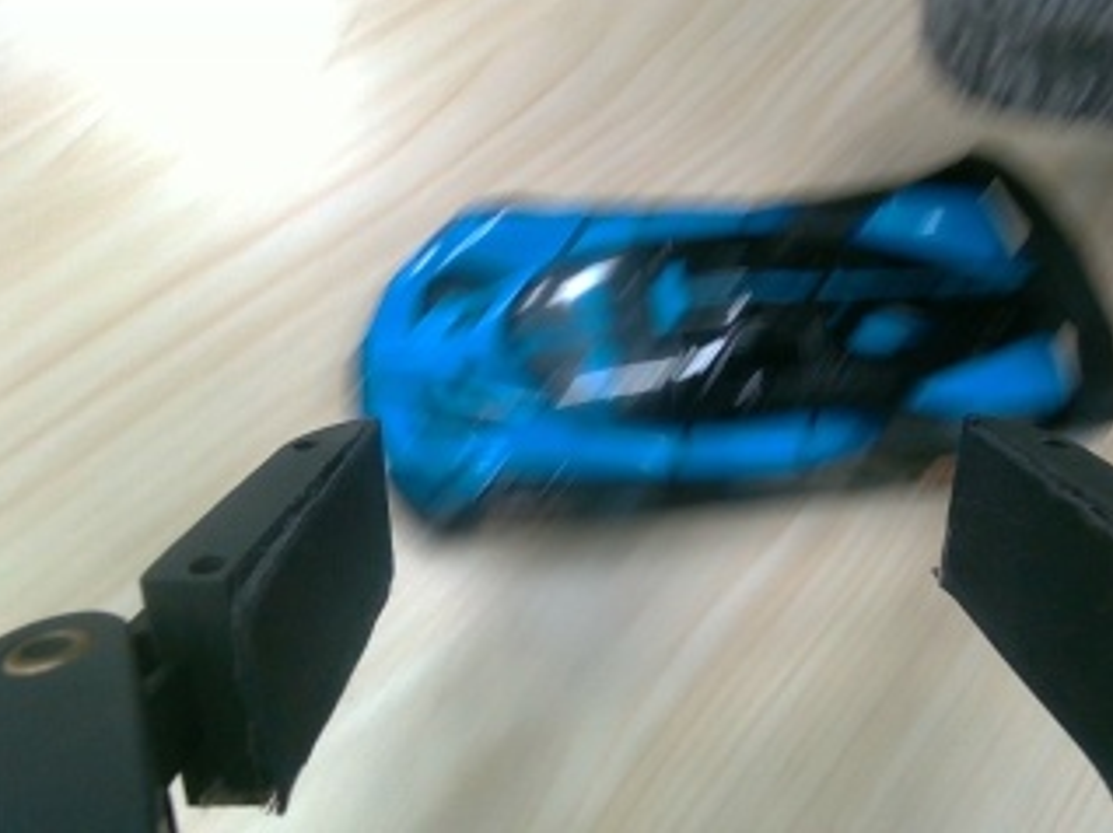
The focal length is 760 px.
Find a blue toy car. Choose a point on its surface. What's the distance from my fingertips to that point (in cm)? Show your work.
Where the fingertips would meet: pixel (660, 463), depth ≈ 11.4 cm
Blue toy car: pixel (705, 344), depth ≈ 14.7 cm
Forward = object depth - fingertip depth = 14.7 - 11.4 = 3.3 cm
Right of the fingertips ≈ 1.1 cm
Down from the fingertips ≈ -2.1 cm
Straight-line distance = sqrt(forward^2 + right^2 + down^2) = sqrt(3.3^2 + 1.1^2 + (-2.1)^2) = 4.1 cm
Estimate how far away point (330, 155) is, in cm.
19.7
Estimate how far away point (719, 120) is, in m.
0.21
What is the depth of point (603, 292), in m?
0.15
